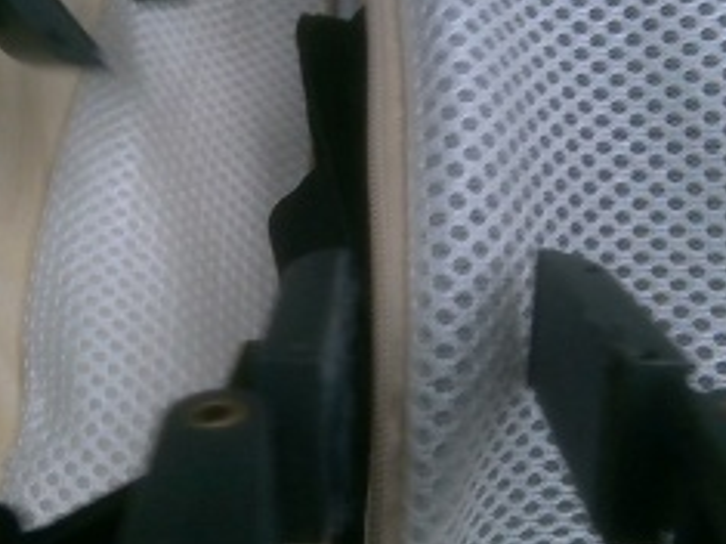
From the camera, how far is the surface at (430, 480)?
Approx. 9.9 centimeters.

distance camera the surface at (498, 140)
Approx. 11.2 centimeters.

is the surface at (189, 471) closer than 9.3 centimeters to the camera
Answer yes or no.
Yes.

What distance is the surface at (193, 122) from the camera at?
Approx. 17.7 centimeters.

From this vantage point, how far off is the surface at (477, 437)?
Approx. 10.9 centimeters.

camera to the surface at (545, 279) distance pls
Approx. 9.9 centimeters.

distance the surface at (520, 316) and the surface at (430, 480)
Approx. 3.2 centimeters.

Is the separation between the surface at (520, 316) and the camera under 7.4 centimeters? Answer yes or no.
No.

